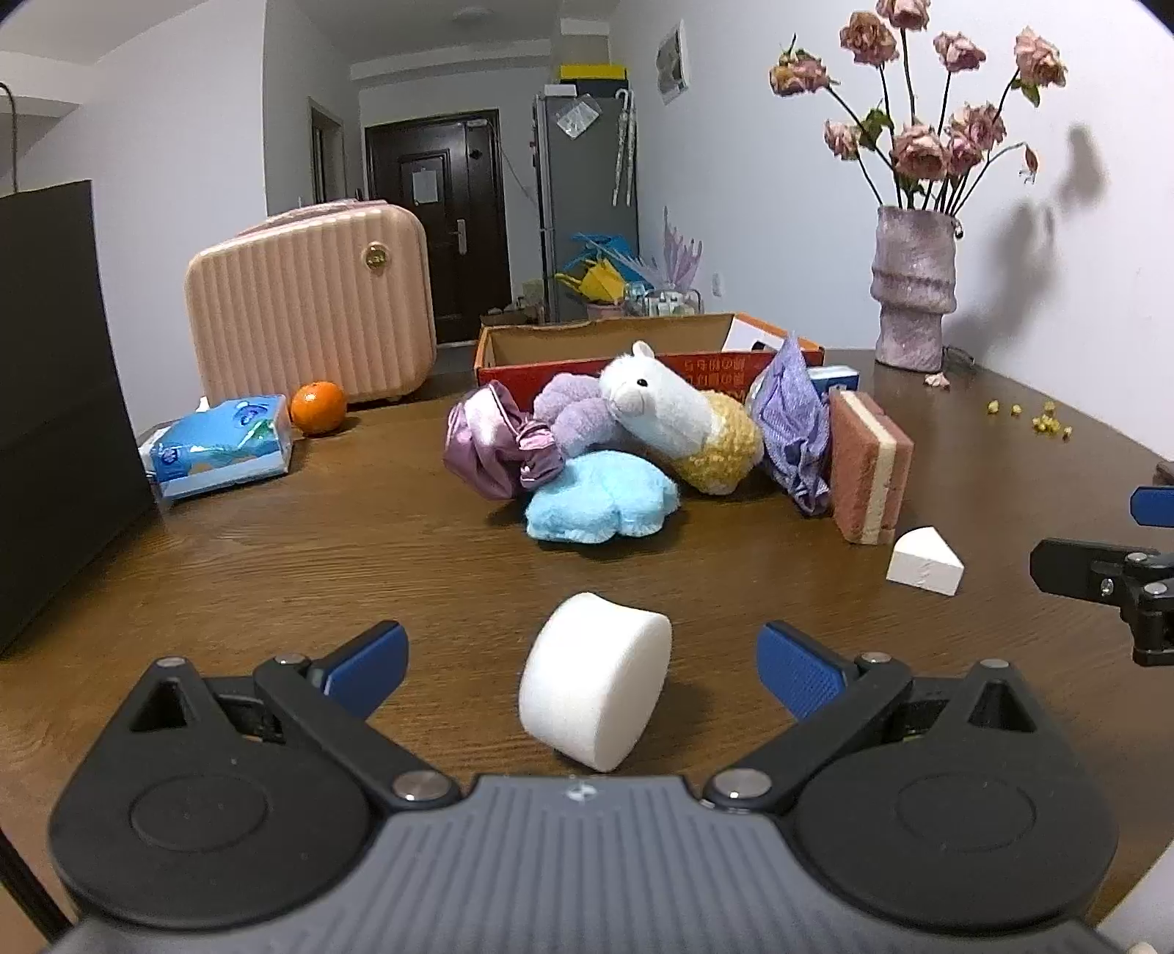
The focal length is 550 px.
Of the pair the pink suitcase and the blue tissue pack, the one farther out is the pink suitcase.
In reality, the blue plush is 9 centimetres wide.
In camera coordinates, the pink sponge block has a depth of 29 centimetres.
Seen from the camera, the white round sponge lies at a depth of 16 centimetres.
